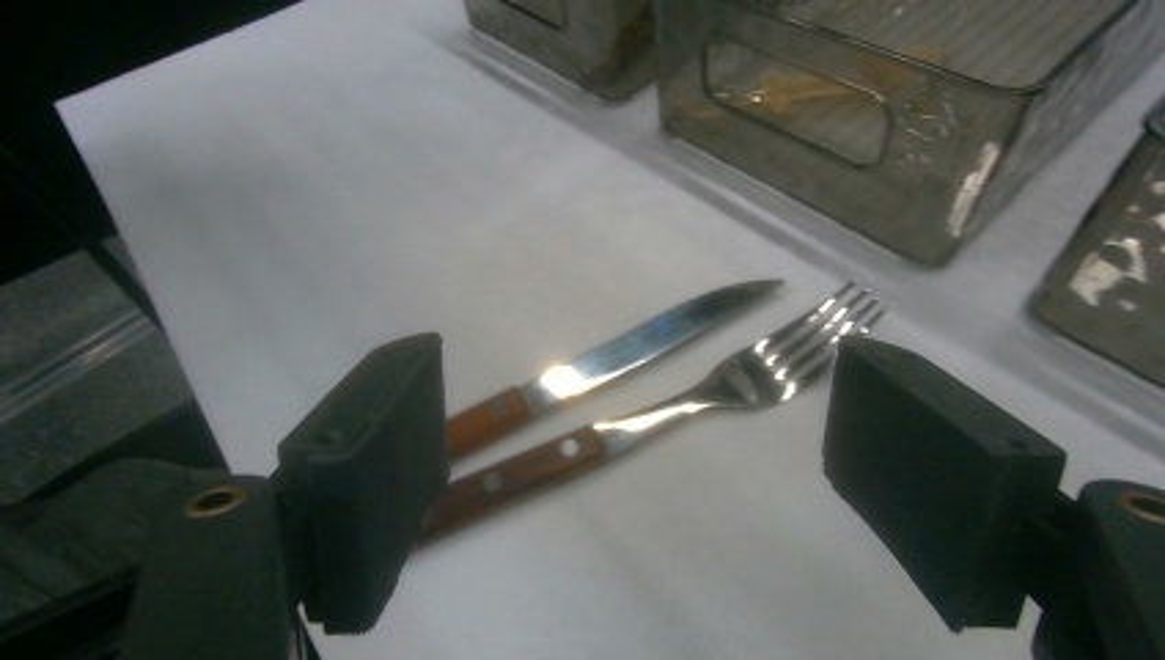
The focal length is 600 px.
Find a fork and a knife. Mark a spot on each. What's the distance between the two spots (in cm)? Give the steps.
Fork: at (765, 372), depth ≈ 21.0 cm
Knife: at (487, 419), depth ≈ 20.5 cm
Offset across the image ≈ 9.8 cm
Depth offset = 21.0 - 20.5 = 0.5 cm
Total distance = sqrt(offset across the image^2 + depth offset^2) = sqrt(9.8^2 + 0.5^2) = 9.8 cm
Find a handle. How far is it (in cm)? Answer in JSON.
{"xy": [572, 455], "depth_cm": 19.4}
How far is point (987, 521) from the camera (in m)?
0.068
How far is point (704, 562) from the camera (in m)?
0.177
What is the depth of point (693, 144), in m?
0.288
